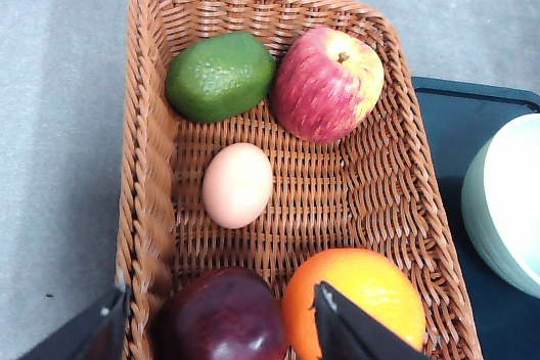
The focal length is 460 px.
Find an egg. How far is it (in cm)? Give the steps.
Location: (237, 184)
Edges: (234, 228), (240, 143)
Size in pixels = √((240 − 234)² + (228 − 143)²) = 85 px
Real size ≈ 5.5 cm
Depth = focal length × real size / size in pixels = 460 × 5.5 / 85 = 29.8 cm
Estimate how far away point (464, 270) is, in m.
0.351
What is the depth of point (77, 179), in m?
0.312
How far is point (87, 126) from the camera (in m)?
0.330
